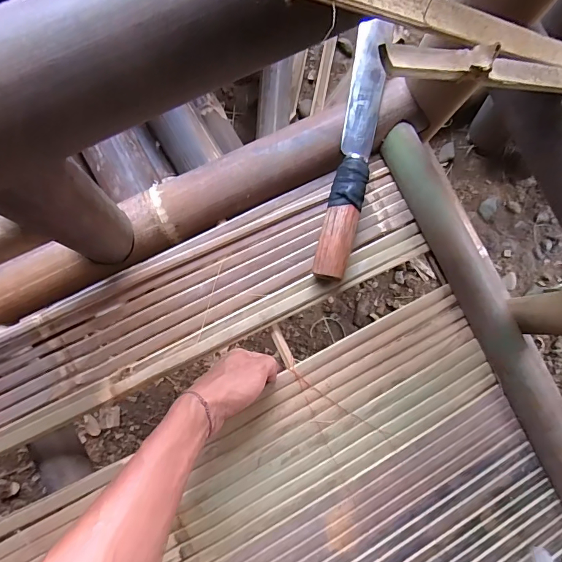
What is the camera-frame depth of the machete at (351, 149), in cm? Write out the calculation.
Edges: (379, 19), (330, 279)
True size parallel to the image plane ~ 30.7 cm
Apparent size = sqrt((379 - 330)**2 + (279 - 19)**2) = 265 px
Focal length ~ 400 px
Depth = focal length * true size / apparent size = 400 * 30.7 / 265 = 46.3 cm
